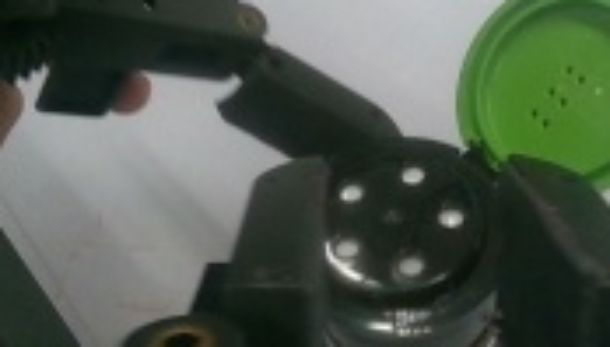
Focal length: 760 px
**Question:** Under 0.2 m from the camera, the spot at pixel (x=471, y=120)?
**Answer:** Yes

**Question:** In this picture, how far from the camera is the spot at pixel (x=12, y=152), in metres?
**Answer:** 0.308

**Question:** how far away is the spot at pixel (x=110, y=229) from the camera in this shot
In metres, please.
**Answer:** 0.276

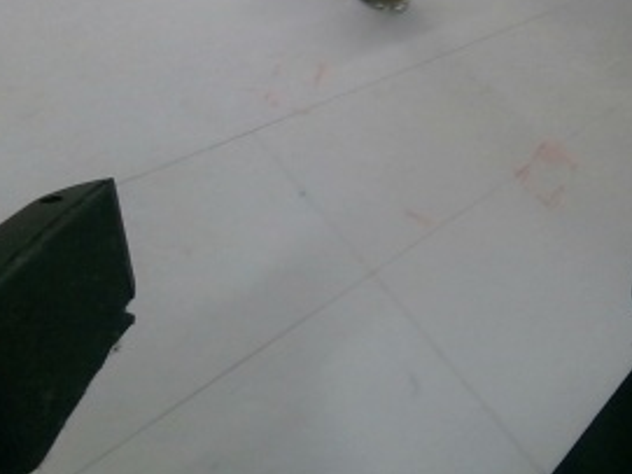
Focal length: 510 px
**Question:** Under 0.2 m from the camera, the spot at pixel (x=558, y=145)?
**Answer:** No

**Question:** In this picture, how far from the camera is the spot at pixel (x=222, y=234), in metres?
**Answer:** 0.216

**Question:** how far away is the spot at pixel (x=488, y=194) from the camera in this shot
In metres, please.
**Answer:** 0.263

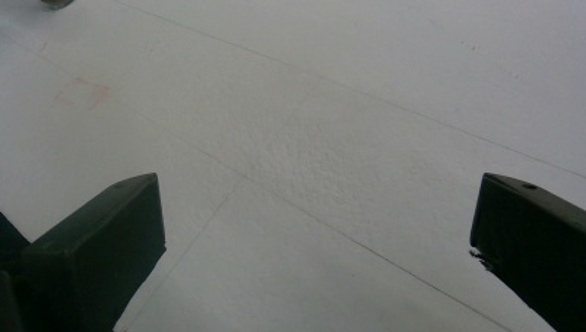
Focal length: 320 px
**Question:** Under 0.1 m from the camera, the spot at pixel (x=228, y=152)?
**Answer:** No

**Question:** In this picture, how far from the camera is the spot at pixel (x=389, y=92), in metres?
**Answer:** 0.218

**Question:** how far away is the spot at pixel (x=225, y=259) from the camera in this shot
In metres, please.
**Answer:** 0.178

